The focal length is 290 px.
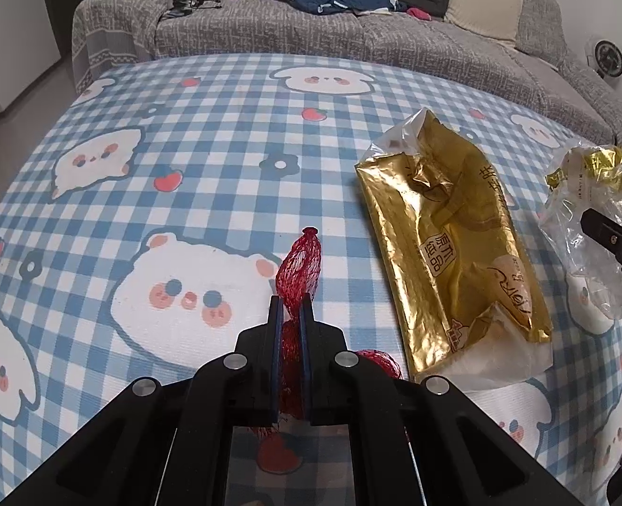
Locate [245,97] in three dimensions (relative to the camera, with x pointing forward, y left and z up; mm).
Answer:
(261, 65, 157)

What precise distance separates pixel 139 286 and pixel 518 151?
40.7 centimetres

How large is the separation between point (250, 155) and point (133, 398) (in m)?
0.196

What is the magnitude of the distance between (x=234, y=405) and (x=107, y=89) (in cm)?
41.5

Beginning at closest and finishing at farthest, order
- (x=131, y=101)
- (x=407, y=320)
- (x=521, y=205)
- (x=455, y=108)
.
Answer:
(x=407, y=320) → (x=521, y=205) → (x=131, y=101) → (x=455, y=108)

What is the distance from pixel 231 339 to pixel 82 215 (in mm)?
155

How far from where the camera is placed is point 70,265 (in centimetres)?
15.2

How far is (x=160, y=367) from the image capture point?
132mm

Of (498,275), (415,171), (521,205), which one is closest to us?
(498,275)

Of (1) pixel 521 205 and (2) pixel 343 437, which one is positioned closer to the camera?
(2) pixel 343 437

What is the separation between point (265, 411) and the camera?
0.062 m

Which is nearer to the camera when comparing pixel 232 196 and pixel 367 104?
pixel 232 196

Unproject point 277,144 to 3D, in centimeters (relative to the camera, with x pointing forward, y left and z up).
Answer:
(22.6, 2.6, 8.9)

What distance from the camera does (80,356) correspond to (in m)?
0.125

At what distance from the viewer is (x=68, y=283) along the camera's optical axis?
0.145 m

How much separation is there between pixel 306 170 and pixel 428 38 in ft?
2.574

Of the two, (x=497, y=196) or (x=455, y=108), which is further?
(x=455, y=108)

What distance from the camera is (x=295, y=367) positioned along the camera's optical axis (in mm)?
103

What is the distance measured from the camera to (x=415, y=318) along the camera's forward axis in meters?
0.151

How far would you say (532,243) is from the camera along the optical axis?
0.203 meters

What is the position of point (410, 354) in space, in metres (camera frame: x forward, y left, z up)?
(0.144, -0.054, -0.055)

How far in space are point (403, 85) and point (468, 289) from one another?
0.970ft

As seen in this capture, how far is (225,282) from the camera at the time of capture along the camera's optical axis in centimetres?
16.2
